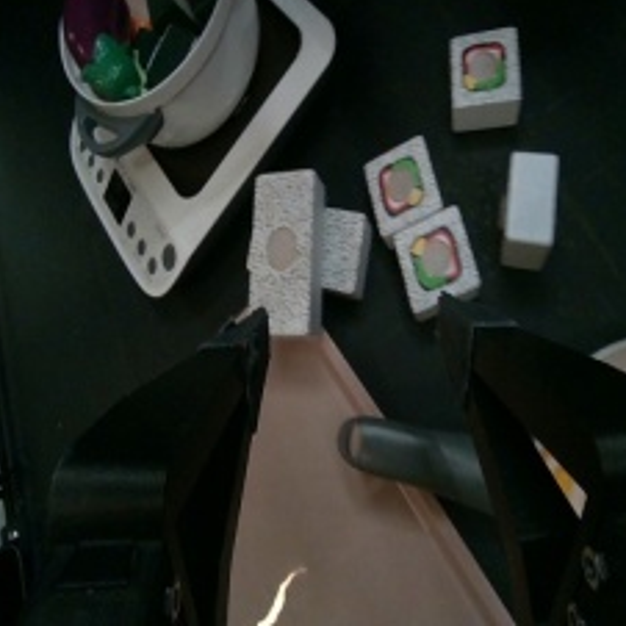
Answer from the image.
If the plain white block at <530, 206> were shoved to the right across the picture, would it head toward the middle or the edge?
The edge
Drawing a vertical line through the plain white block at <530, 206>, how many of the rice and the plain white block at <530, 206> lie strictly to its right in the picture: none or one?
None
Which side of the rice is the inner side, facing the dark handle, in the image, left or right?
Right
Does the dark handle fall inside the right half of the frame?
Yes
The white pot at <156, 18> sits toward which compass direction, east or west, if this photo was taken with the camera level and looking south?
East
